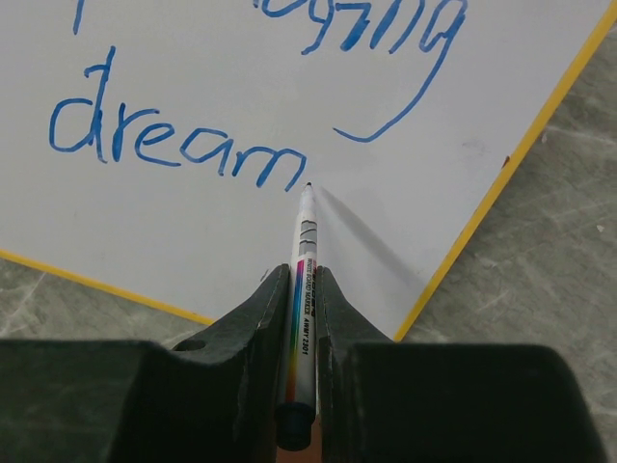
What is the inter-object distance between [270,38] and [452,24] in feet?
0.283

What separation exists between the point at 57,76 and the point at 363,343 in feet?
0.763

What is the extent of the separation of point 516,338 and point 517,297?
1.15 inches

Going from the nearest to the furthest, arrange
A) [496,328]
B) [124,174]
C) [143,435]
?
[143,435] < [124,174] < [496,328]

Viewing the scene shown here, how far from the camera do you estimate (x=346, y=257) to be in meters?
0.235

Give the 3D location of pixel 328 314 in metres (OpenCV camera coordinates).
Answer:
(0.003, 0.022, 0.098)

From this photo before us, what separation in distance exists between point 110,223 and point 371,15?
7.51 inches

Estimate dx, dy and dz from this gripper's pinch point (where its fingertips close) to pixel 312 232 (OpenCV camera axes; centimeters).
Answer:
(0.4, -1.7, 1.1)

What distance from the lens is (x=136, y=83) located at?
196 mm

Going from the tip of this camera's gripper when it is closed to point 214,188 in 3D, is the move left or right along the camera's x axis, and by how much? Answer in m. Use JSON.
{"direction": "left", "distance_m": 0.053}

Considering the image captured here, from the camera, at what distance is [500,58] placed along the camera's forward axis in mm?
181

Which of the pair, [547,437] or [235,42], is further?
[235,42]

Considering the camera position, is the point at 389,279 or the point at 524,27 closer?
the point at 524,27

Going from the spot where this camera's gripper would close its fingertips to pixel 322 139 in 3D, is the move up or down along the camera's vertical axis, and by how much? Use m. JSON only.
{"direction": "up", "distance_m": 0.067}

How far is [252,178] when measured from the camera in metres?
0.216

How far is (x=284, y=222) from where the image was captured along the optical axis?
0.227m

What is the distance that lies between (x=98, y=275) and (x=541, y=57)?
0.287 m

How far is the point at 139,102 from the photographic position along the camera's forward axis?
0.658 ft

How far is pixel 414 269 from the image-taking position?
23.7 centimetres

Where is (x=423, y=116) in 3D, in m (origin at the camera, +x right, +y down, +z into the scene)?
(0.056, -0.059, 0.195)

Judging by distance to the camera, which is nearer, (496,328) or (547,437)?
(547,437)

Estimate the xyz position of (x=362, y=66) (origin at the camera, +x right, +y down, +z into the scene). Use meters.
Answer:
(0.023, -0.080, 0.186)

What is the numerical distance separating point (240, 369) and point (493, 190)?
0.202m

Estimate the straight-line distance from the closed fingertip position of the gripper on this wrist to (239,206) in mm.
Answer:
90

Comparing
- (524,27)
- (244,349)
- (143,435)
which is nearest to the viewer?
(143,435)

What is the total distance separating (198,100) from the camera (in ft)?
0.650

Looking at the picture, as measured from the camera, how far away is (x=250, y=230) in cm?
23.0
